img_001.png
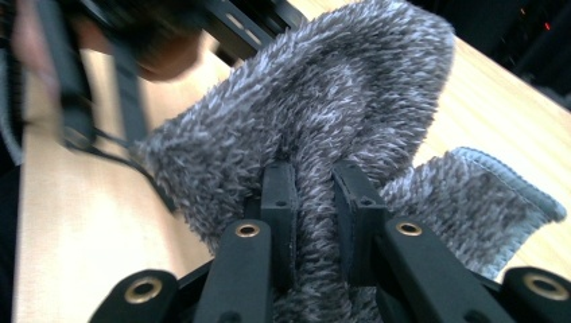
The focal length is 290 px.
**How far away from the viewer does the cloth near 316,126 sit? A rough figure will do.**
99 mm

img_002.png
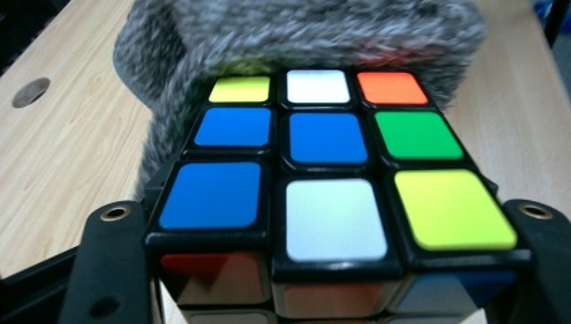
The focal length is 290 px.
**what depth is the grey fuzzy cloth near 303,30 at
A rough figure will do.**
87 mm

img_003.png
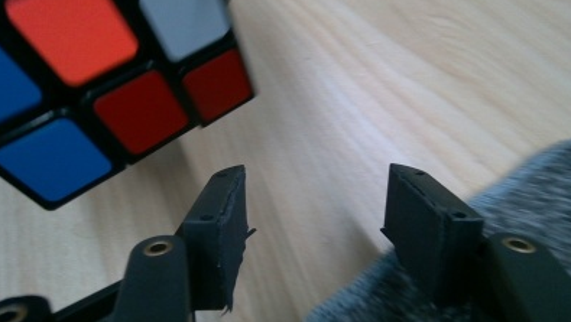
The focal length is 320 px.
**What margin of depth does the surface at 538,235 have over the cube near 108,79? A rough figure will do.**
27 mm

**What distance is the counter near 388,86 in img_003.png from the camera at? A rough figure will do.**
153 mm

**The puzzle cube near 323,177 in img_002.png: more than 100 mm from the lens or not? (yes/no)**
no

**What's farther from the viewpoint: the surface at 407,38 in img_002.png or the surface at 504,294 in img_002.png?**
the surface at 407,38 in img_002.png

